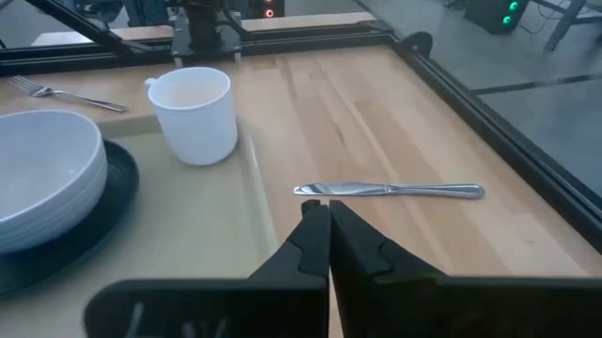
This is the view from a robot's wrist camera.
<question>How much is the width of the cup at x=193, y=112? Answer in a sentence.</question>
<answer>It measures about 8.2 cm.</answer>
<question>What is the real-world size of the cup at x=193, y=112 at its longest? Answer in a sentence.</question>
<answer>It's about 11.6 cm long.</answer>
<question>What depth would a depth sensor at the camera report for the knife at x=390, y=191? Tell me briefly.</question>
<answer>Approximately 35.0 cm.</answer>
